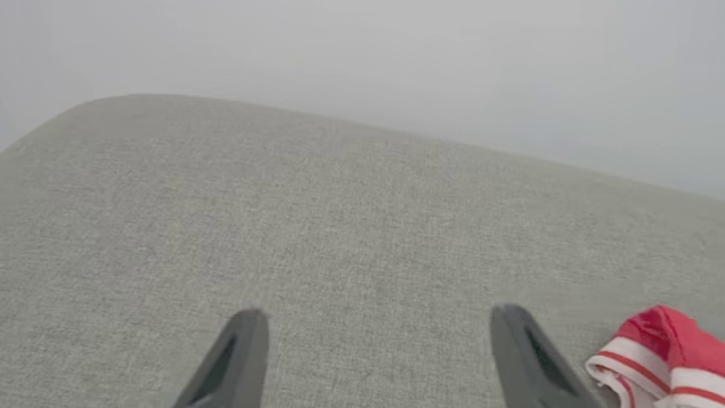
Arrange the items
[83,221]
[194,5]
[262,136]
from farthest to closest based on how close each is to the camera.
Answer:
1. [194,5]
2. [262,136]
3. [83,221]

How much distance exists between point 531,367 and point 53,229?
29.6 centimetres

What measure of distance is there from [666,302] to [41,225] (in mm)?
341

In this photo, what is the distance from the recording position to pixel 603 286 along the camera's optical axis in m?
0.298

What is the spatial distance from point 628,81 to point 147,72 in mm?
492

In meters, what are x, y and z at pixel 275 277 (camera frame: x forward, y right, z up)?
(0.282, -0.044, -0.037)

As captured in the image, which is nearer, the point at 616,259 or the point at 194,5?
the point at 616,259

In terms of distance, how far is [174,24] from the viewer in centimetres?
57.7

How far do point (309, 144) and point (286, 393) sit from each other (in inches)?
8.68

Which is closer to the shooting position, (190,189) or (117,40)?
(190,189)

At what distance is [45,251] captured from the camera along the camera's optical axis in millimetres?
292

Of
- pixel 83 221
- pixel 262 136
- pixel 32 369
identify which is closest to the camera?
pixel 32 369

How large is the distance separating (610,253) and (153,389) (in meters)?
0.256

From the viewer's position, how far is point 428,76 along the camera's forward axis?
0.572m

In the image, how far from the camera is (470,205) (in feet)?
1.164

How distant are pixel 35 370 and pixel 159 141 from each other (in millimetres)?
205

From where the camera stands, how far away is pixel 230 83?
1.976 feet

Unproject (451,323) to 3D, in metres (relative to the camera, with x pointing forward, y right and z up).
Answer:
(0.265, 0.042, -0.057)

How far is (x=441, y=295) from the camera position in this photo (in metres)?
0.279

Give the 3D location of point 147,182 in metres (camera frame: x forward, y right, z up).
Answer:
(0.350, -0.132, 0.013)

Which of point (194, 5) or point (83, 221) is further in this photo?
point (194, 5)

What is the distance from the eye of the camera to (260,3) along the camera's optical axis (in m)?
0.555

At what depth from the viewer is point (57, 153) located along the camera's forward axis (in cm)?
37.9
